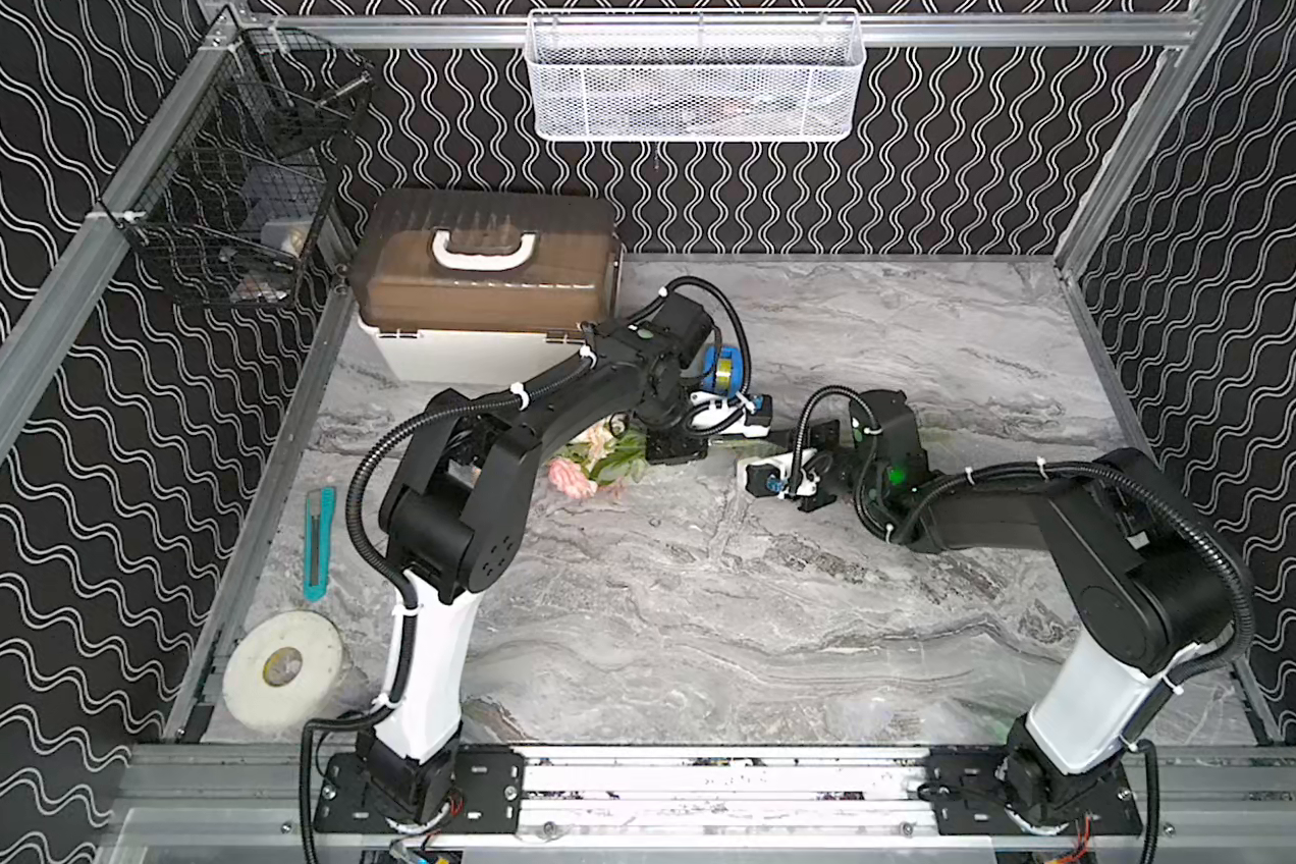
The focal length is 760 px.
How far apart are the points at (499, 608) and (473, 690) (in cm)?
8.9
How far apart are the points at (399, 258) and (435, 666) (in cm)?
71.6
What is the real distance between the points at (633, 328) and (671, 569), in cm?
33.2
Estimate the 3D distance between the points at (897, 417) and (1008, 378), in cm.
41.9
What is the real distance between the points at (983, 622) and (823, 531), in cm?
20.2
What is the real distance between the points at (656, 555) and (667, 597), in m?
0.05
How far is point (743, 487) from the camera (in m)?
0.82
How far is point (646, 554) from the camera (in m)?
0.92
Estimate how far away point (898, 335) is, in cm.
113.0
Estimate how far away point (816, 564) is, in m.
0.91
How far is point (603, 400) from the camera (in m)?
0.67
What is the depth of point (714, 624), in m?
0.86
